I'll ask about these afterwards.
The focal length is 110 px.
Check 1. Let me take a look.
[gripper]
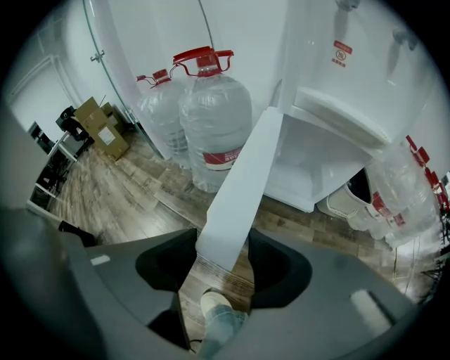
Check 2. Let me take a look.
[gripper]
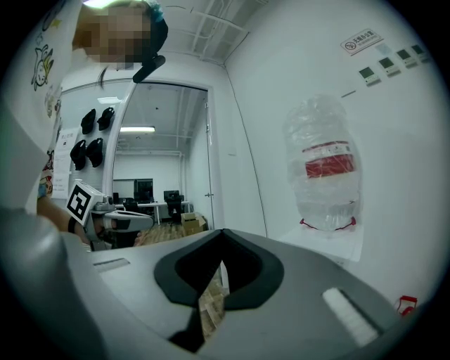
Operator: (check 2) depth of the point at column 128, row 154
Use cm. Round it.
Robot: Looking through the camera, the point at column 128, row 154 is about 333 centimetres away.
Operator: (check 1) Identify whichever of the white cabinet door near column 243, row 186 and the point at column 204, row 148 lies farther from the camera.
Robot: In terms of distance to the camera, between the white cabinet door near column 243, row 186 and the point at column 204, row 148 the larger belongs to the point at column 204, row 148.
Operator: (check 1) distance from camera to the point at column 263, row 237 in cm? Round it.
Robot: The distance from the camera to the point at column 263, row 237 is 7 centimetres.
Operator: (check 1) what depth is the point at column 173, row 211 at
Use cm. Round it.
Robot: In camera coordinates, the point at column 173, row 211 has a depth of 51 centimetres.
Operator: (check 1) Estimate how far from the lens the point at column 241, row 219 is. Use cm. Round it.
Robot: From where the picture was taken, the point at column 241, row 219 is about 10 centimetres away.
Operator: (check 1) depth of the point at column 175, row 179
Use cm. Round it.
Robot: Relative to the camera, the point at column 175, row 179 sits at a depth of 62 centimetres.
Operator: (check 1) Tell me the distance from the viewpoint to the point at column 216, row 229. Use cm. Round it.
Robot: From where the picture was taken, the point at column 216, row 229 is about 9 centimetres away.
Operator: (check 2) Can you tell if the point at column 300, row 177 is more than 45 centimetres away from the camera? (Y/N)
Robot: N
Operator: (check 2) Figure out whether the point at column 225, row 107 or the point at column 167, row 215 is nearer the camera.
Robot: Weighing the point at column 167, row 215 against the point at column 225, row 107 for camera distance, the nearer is the point at column 225, row 107.
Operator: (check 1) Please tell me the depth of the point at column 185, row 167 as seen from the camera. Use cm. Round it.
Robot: The camera is separated from the point at column 185, row 167 by 65 centimetres.
